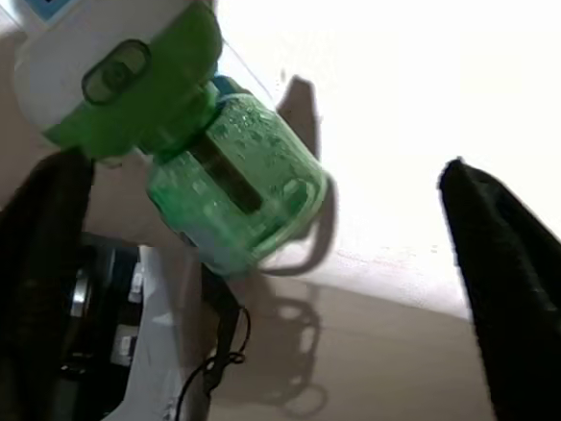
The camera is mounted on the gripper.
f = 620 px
Depth estimate for point column 175, row 281, please.
1) 81.7 centimeters
2) 166.3 centimeters
1)
What's the camera's distance to point column 330, row 54?
1) 14.6 centimeters
2) 24.2 centimeters
2)
Taking 300 centimeters as the threshold, is point column 396, row 406 beyond it from the camera?
1) No
2) Yes
1)
What is the distance between the camera and point column 300, row 24?
1) 11.4 centimeters
2) 23.7 centimeters
2)
Estimate depth: point column 486, row 102.
1) 49.5 centimeters
2) 25.8 centimeters
2)
Give the depth of point column 276, row 412 relative to the camera.
1) 132.6 centimeters
2) 28.3 centimeters
3) 47.4 centimeters
4) 79.2 centimeters
1)
